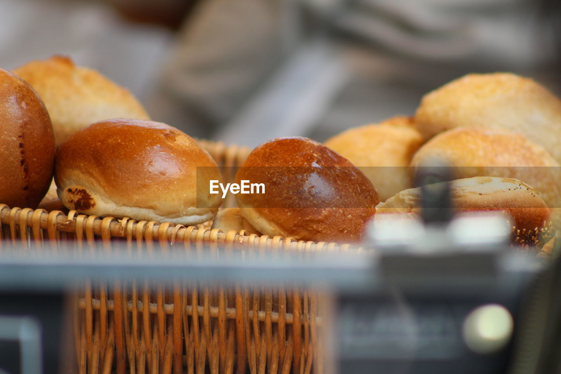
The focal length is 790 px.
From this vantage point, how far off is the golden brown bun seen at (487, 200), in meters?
0.458 m.

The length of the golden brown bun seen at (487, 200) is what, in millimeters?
100 mm.

